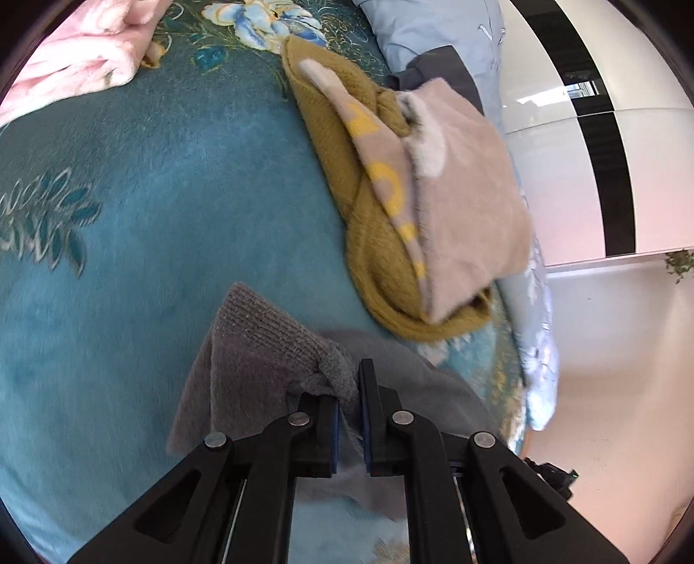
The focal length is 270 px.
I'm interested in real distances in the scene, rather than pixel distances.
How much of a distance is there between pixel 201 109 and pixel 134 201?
0.320 feet

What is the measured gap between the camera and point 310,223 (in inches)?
8.63

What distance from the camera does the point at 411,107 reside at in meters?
0.245

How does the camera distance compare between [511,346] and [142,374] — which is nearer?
[142,374]

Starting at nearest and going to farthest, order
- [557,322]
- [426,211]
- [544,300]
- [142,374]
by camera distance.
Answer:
[142,374]
[426,211]
[544,300]
[557,322]

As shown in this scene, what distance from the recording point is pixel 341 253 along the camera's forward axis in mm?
240

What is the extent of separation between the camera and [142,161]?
0.123m

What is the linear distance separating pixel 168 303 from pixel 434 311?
0.225 metres

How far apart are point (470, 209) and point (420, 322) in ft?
0.467

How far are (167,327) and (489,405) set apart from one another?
59.4cm

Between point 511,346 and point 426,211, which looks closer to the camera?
point 426,211

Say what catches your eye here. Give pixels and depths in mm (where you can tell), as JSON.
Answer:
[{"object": "teal floral blanket", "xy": [130, 260], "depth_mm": 121}, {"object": "beige garment bearing yellow letters", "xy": [460, 204], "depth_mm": 254}, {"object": "pink fleece", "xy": [74, 52]}, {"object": "mustard knit garment", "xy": [382, 269], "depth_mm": 241}, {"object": "grey knitted garment", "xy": [260, 347]}]

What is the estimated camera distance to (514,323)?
2.059 ft

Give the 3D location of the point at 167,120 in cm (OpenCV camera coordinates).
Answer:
(-13.3, -13.3, 13.2)

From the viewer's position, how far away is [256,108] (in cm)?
18.6

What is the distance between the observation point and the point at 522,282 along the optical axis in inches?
23.47

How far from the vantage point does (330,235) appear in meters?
0.233

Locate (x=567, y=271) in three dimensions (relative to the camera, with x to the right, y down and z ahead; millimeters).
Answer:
(2982, -359, 2639)
